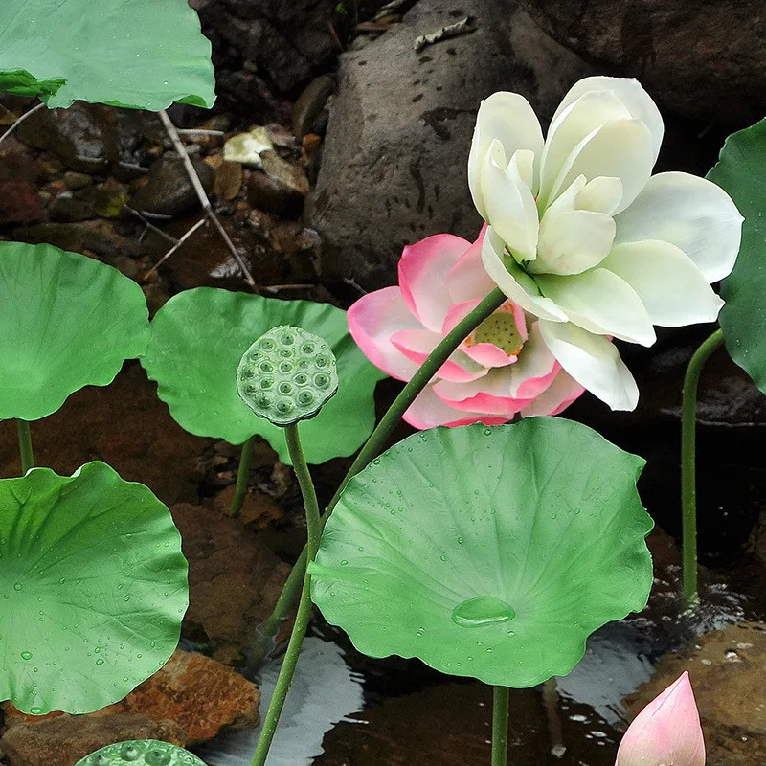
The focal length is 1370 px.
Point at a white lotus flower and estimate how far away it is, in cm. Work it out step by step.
Location: (597, 226)
Endpoints: (517, 94), (635, 404)
Span in pixels = sqrt((635 - 517)^2 + (404 - 94)^2) = 332 px
Real span: about 23.0 cm
Depth = focal length * real span / span in pixels = 1370 * 23.0 / 332 = 94.9 cm
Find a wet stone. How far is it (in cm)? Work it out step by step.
Location: (226, 577)
Endpoints: (207, 508), (239, 652)
Span in pixels = sqrt((239 - 207)^2 + (652 - 508)^2) = 148 px
Real span: about 13.5 cm
Depth = focal length * real span / span in pixels = 1370 * 13.5 / 148 = 125.0 cm
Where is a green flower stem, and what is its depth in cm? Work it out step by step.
Location: (379, 443)
Endpoints: (256, 659), (497, 288)
Span in pixels = sqrt((497 - 256)^2 + (659 - 288)^2) = 442 px
Real span: about 33.2 cm
Depth = focal length * real span / span in pixels = 1370 * 33.2 / 442 = 102.9 cm
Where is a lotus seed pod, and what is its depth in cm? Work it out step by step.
Location: (287, 375)
Endpoints: (242, 398), (331, 352)
Span in pixels = sqrt((331 - 242)^2 + (398 - 352)^2) = 100 px
Real span: about 6.9 cm
Depth = focal length * real span / span in pixels = 1370 * 6.9 / 100 = 94.5 cm
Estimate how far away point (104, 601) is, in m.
1.015
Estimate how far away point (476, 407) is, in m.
1.090
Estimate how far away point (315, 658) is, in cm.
119.5
